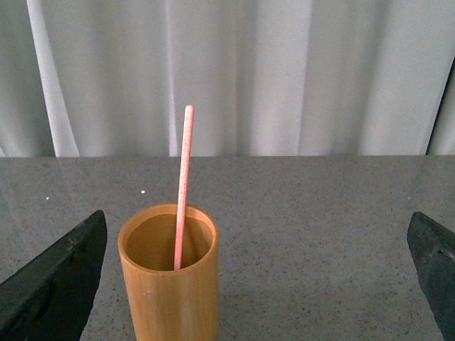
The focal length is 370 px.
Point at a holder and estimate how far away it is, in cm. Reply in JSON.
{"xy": [168, 310], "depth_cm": 29.1}
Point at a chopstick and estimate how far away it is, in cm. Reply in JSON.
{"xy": [184, 180], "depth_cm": 32.7}
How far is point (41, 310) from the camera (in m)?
0.070
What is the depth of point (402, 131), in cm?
64.1
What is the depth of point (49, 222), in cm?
51.0
